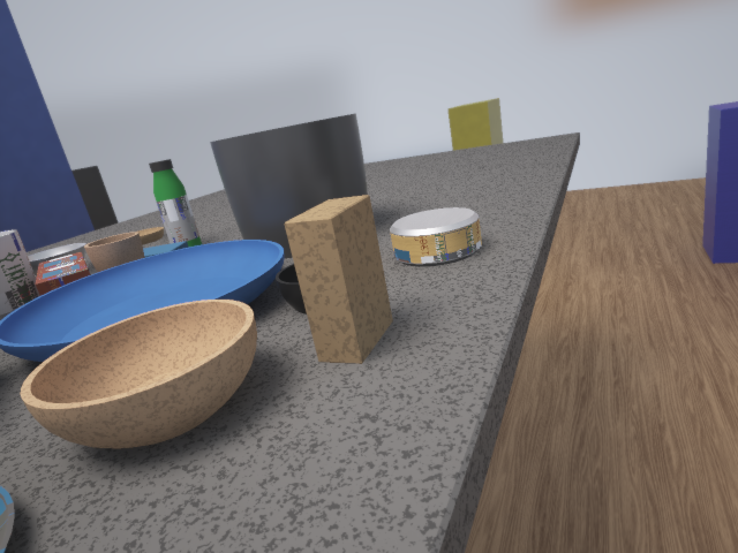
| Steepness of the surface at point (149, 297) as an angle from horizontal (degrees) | 1 |
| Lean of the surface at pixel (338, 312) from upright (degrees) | 0 |
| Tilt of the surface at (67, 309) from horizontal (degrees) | 37 |
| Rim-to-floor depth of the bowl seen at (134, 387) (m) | 0.037 |
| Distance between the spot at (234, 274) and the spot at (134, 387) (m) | 0.223 |
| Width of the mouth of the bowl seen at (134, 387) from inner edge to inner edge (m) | 0.110 |
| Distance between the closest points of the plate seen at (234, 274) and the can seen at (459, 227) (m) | 0.102 |
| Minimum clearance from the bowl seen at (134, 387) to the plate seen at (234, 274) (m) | 0.007 |
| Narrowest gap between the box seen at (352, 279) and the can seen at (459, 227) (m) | 0.108 |
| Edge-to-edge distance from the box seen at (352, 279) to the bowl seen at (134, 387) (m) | 0.030 |
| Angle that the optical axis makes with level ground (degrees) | 19 |
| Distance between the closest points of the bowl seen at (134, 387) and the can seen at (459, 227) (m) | 0.177 |
